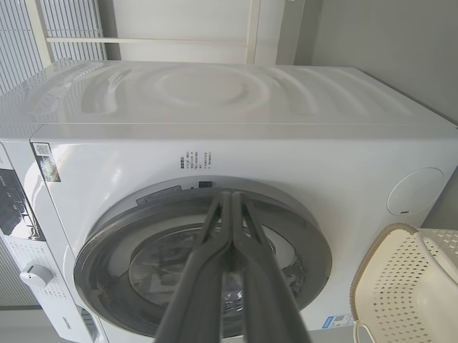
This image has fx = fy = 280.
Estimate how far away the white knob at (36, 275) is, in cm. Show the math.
True size ≈ 5.4 cm
Opposite edges: (23, 269), (48, 282)
Size in pixels = √((48 - 23)² + (282 - 269)²) = 28 px
Distance = focal length · true size / size in pixels = 280 · 5.4 / 28 = 54.0 cm
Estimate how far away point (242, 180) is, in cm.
45.3
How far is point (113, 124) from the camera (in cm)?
45.6
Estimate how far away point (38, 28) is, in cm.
87.5
